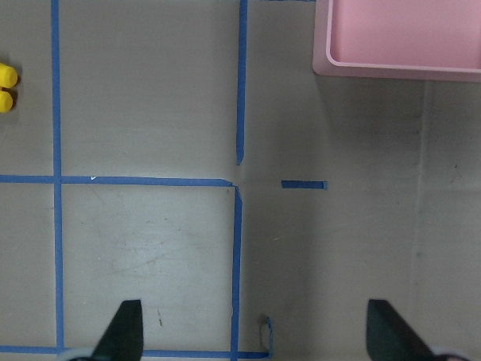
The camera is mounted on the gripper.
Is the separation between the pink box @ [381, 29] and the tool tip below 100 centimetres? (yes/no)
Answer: Yes
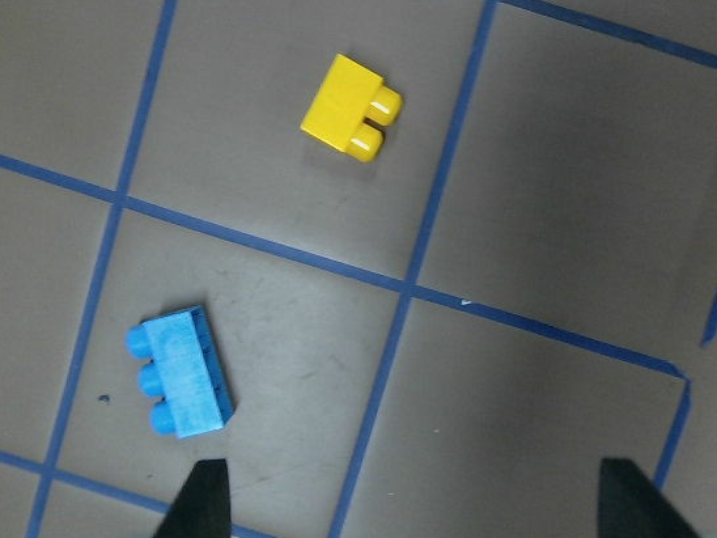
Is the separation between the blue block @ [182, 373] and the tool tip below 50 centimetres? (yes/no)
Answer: Yes
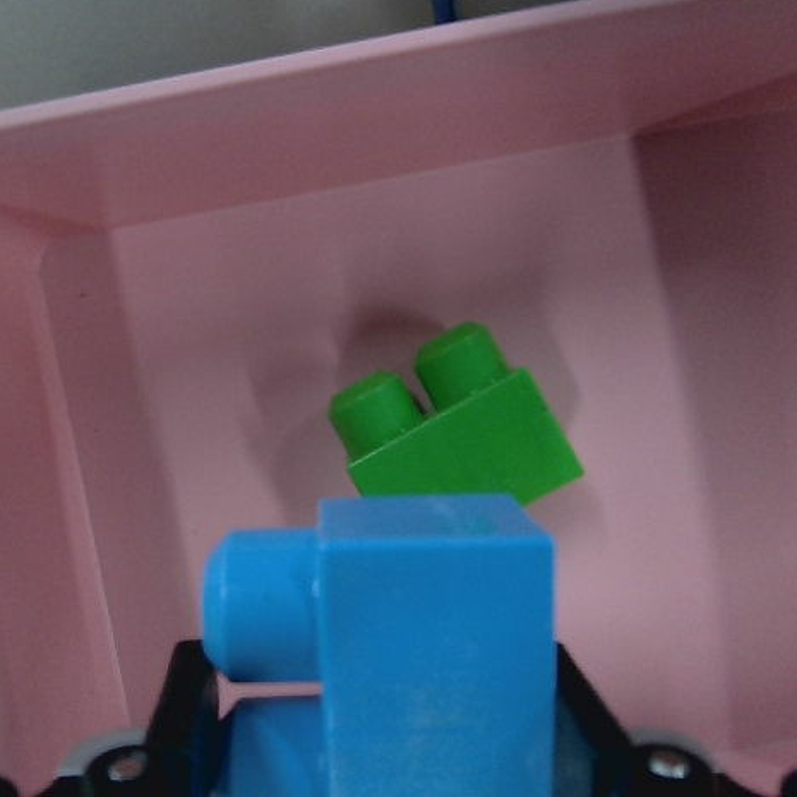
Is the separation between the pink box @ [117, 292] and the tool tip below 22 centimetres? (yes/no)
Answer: Yes
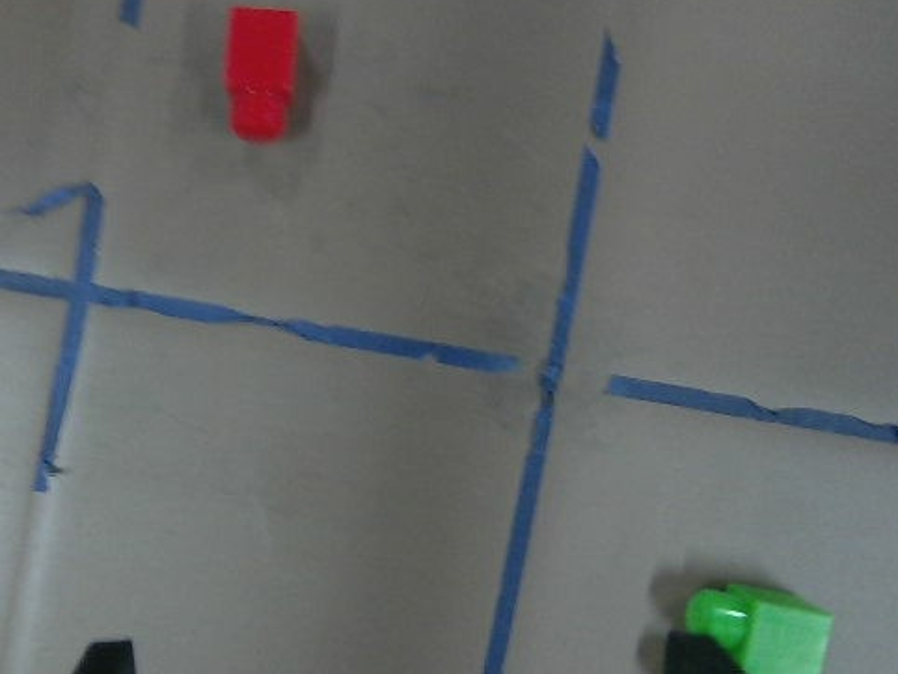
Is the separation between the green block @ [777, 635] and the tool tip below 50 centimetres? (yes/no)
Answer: Yes
